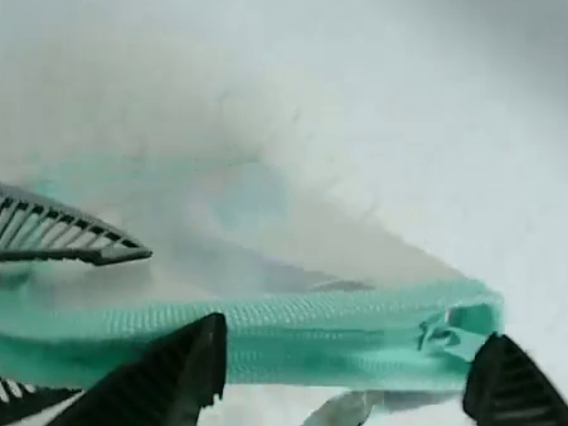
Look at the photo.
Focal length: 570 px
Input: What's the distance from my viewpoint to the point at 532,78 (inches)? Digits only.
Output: 14.9
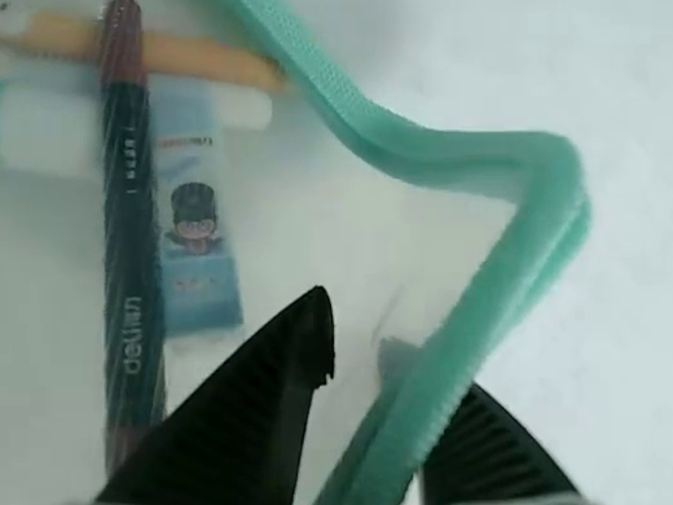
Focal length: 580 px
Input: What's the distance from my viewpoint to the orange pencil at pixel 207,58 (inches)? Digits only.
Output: 5.8
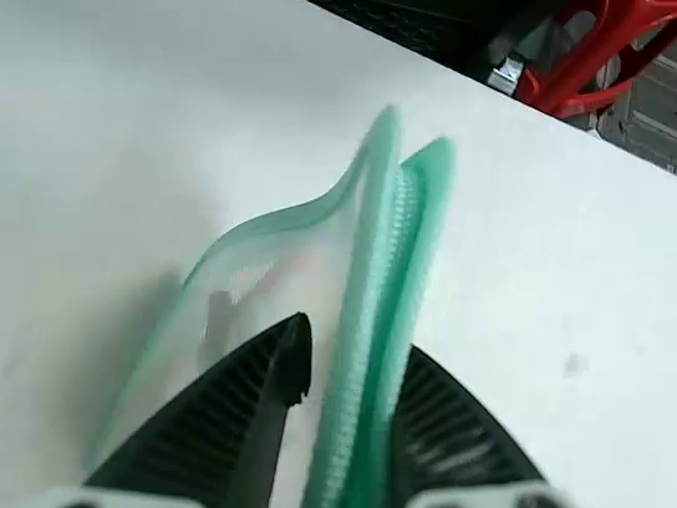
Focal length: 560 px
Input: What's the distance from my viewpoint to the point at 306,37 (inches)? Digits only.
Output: 11.5
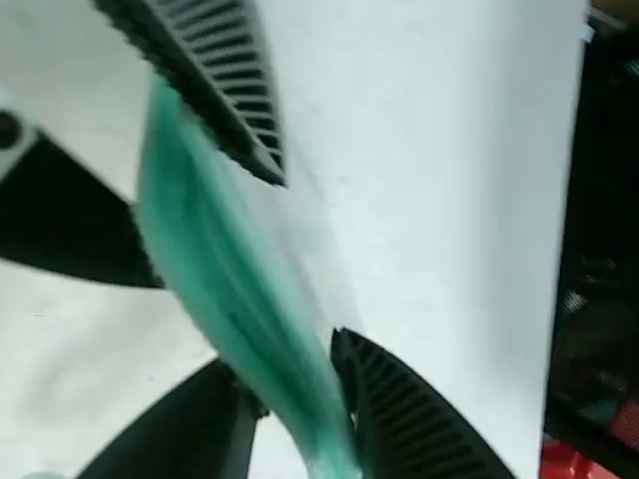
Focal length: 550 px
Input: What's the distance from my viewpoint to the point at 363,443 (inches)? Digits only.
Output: 3.7
